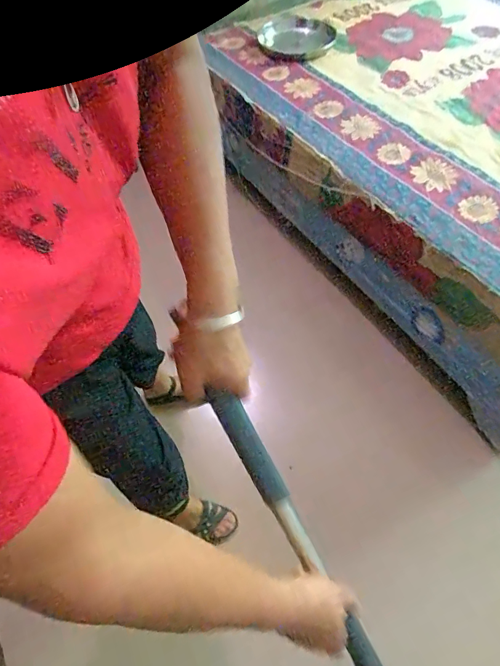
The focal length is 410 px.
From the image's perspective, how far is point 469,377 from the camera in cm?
103.9

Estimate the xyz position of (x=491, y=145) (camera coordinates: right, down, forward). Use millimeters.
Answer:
(631, -490, 1079)

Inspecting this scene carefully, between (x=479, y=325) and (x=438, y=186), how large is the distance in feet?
1.195

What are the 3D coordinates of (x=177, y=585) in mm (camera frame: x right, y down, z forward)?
(-54, 188, 306)

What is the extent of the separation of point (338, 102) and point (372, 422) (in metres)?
1.163

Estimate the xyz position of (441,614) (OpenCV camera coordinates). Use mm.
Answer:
(581, 857, 1256)

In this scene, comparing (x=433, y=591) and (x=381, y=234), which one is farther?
(x=433, y=591)

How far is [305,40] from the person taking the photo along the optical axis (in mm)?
1407

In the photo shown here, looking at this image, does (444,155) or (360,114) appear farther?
(360,114)

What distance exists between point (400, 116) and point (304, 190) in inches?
13.26

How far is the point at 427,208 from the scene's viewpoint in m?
0.981

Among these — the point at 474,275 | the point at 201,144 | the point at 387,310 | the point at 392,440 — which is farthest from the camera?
the point at 392,440

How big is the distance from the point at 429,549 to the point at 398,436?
398mm

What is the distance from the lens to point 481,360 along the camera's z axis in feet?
3.199

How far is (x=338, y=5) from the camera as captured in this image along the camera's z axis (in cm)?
153.4

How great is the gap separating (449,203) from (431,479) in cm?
99.3

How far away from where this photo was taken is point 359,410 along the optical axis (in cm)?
168.9

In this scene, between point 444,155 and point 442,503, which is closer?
point 444,155

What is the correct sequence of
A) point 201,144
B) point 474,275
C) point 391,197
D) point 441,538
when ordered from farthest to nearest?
point 441,538 > point 391,197 > point 474,275 > point 201,144

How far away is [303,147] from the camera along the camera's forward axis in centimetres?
118.6

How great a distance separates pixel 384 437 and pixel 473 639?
0.664 metres

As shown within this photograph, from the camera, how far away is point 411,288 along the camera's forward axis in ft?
3.506

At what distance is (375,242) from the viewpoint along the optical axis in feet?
3.581
